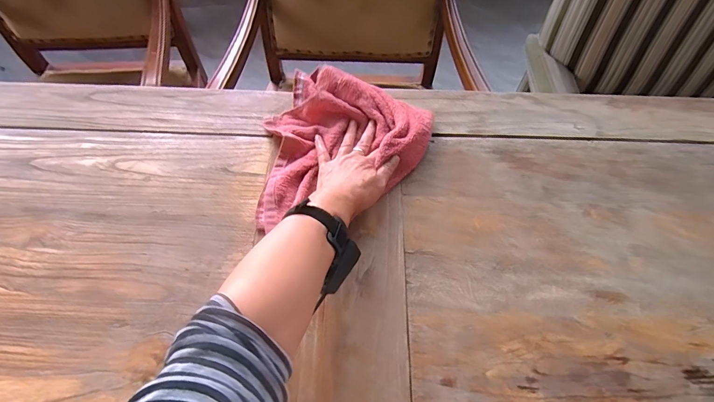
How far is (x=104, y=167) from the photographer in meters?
0.573

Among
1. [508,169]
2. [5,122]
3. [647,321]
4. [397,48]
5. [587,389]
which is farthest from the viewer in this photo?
[397,48]

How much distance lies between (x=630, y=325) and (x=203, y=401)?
51.7 centimetres

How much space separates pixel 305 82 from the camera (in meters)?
0.632

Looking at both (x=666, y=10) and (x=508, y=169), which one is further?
(x=666, y=10)

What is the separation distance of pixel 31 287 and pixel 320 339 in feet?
1.320

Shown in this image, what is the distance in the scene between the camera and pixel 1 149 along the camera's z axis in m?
0.606

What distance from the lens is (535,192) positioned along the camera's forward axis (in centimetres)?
56.0

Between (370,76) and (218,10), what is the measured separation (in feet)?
4.142

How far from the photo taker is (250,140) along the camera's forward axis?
608mm

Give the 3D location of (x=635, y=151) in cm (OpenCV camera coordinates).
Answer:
(48.1, -8.6, 61.4)

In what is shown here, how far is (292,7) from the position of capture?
1.060 meters

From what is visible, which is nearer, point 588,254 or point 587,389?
point 587,389

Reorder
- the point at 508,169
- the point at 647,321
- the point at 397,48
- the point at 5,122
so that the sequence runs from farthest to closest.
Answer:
the point at 397,48
the point at 5,122
the point at 508,169
the point at 647,321

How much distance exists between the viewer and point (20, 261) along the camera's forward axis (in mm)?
501

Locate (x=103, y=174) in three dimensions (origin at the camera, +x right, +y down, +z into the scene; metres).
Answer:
(-0.405, -0.042, 0.570)

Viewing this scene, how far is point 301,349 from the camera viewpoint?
450 millimetres

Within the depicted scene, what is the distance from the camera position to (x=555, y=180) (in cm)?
57.2

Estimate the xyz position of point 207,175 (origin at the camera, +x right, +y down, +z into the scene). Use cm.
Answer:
(-23.9, -4.0, 57.0)

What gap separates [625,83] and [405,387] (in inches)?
38.14

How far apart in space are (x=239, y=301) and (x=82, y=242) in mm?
376

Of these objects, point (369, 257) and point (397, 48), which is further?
point (397, 48)

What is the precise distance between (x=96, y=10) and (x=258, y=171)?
1.189 meters
